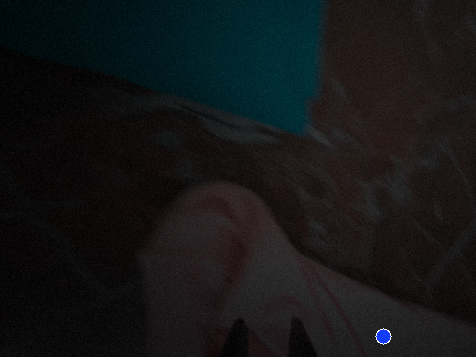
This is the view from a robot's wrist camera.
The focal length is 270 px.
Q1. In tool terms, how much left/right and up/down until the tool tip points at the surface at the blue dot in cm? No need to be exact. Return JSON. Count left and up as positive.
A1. {"left_cm": -9, "up_cm": -9}

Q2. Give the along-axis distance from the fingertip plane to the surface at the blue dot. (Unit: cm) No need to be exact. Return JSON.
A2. {"answer_cm": 6}

